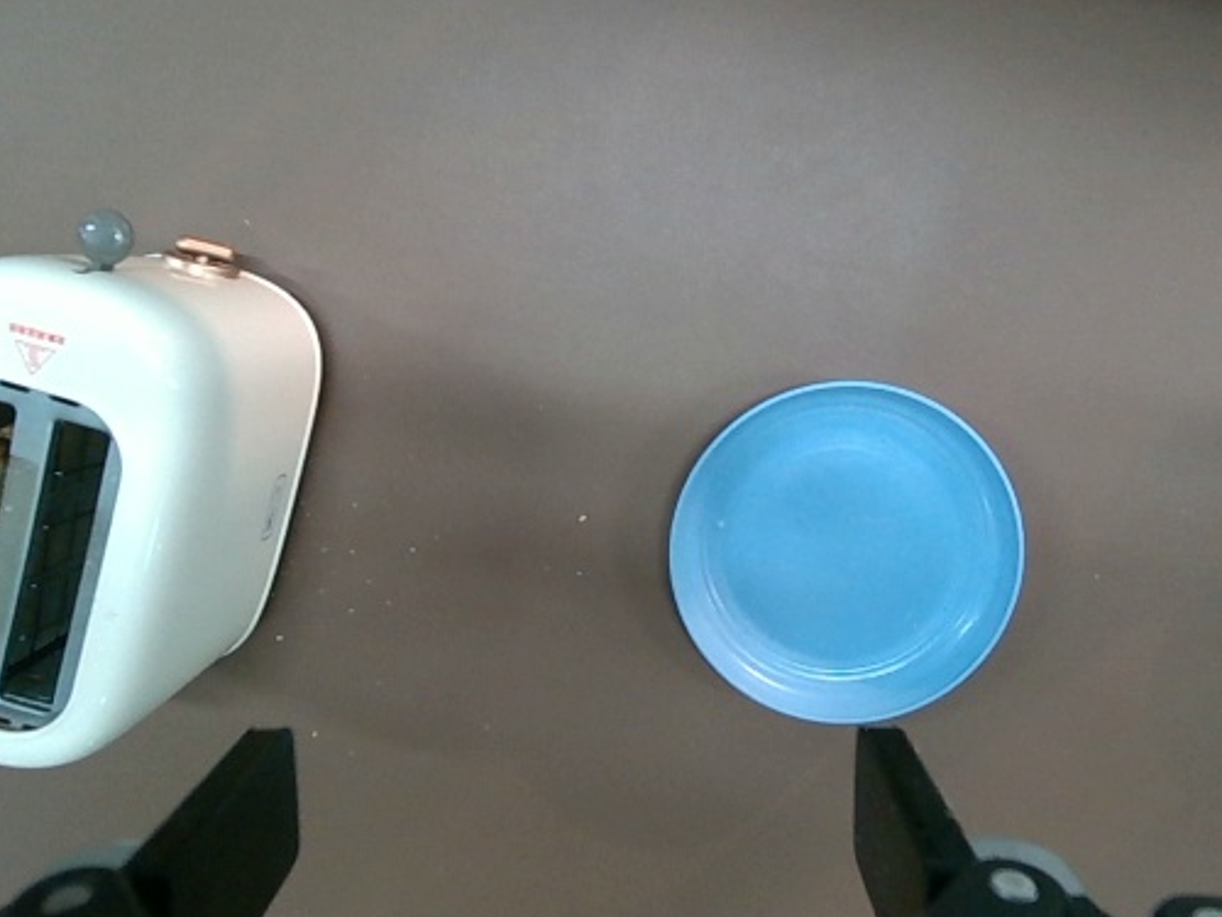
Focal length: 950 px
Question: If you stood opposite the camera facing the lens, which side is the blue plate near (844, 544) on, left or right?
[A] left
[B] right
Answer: [A] left

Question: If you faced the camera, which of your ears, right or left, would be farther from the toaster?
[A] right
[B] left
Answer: [B] left

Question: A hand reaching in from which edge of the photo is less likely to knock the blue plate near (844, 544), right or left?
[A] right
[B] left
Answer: [B] left

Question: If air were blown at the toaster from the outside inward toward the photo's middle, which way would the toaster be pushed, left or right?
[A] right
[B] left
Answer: [A] right

